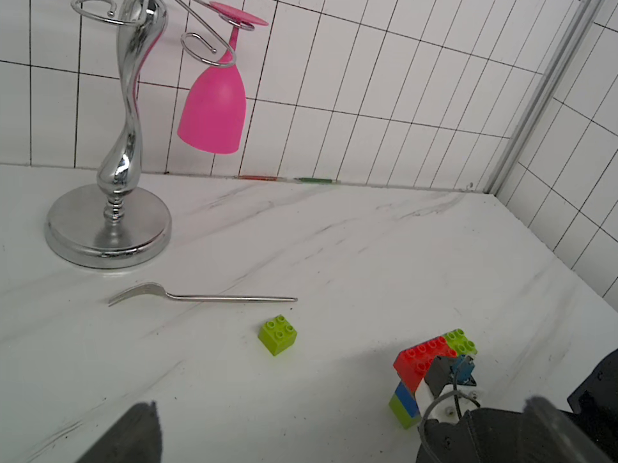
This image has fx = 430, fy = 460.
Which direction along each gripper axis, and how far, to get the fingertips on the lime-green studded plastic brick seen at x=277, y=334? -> You'd move 6.0 centimeters left, 28.6 centimeters down and 29.6 centimeters forward.
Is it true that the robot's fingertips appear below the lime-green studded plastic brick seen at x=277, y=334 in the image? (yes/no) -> Yes.
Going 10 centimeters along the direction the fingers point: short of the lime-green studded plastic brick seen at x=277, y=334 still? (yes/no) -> yes
